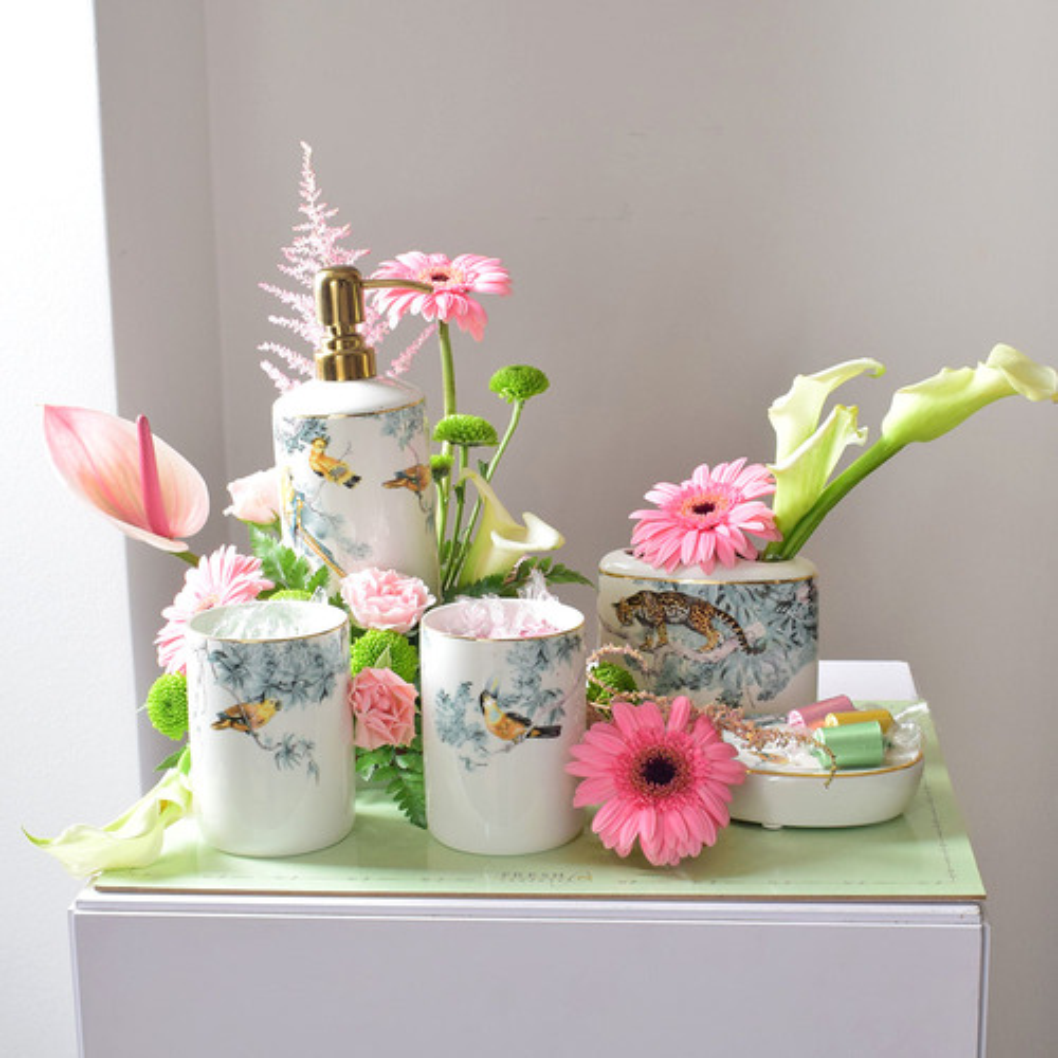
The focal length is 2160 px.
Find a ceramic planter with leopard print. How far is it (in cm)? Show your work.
Pixel: (716, 629)
Edges: (599, 602), (817, 654)
Size in pixels = √((817 − 599)² + (654 − 602)²) = 224 px
Actual size ≈ 10.8 cm
Distance from the camera = focal length × actual size ÷ size in pixels = 2160 × 10.8 ÷ 224 = 104.1 cm
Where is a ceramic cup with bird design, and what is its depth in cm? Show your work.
Pixel: (502, 726)
Edges: (498, 853), (506, 599)
Size in pixels = √((506 − 498)² + (853 − 599)²) = 254 px
Actual size ≈ 11.2 cm
Distance from the camera = focal length × actual size ÷ size in pixels = 2160 × 11.2 ÷ 254 = 95.2 cm
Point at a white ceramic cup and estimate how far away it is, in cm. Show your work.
Pixel: (271, 726)
Edges: (267, 604), (276, 855)
Size in pixels = √((276 − 267)² + (855 − 604)²) = 251 px
Actual size ≈ 11.1 cm
Distance from the camera = focal length × actual size ÷ size in pixels = 2160 × 11.1 ÷ 251 = 95.5 cm
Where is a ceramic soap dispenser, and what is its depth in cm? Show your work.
Pixel: (354, 449)
Edges: (333, 267), (371, 563)
Size in pixels = √((371 − 333)² + (563 − 267)²) = 298 px
Actual size ≈ 14.1 cm
Distance from the camera = focal length × actual size ÷ size in pixels = 2160 × 14.1 ÷ 298 = 102.2 cm
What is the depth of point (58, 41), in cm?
115.5
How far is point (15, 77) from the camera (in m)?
1.16
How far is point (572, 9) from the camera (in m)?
1.28
